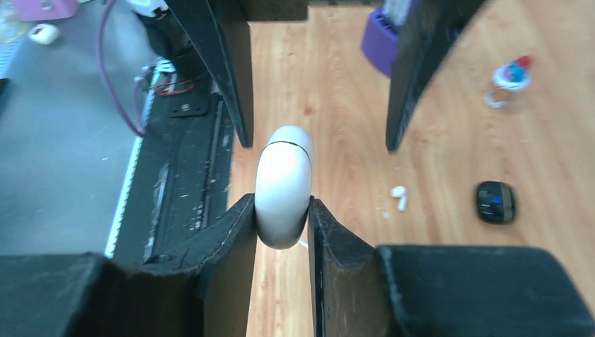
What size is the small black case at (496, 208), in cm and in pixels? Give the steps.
Real size ≈ 5.0 cm
Edges: (496, 182), (496, 223)
Apparent size = 223 - 182 = 41 px
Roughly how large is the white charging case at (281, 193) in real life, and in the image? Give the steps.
Real size ≈ 5.4 cm
Edges: (277, 249), (288, 125)
Apparent size = sqrt((288 - 277)^2 + (249 - 125)^2) = 124 px
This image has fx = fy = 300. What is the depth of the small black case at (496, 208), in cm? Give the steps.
Distance = focal length * real size / apparent size = 300 * 5.0 / 41 = 36.6 cm
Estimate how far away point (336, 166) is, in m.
0.426
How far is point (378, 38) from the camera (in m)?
0.459
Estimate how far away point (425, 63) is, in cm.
14.2
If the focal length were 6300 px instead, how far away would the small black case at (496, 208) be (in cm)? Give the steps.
Distance = focal length * real size / apparent size = 6300 * 5.0 / 41 = 768.3 cm
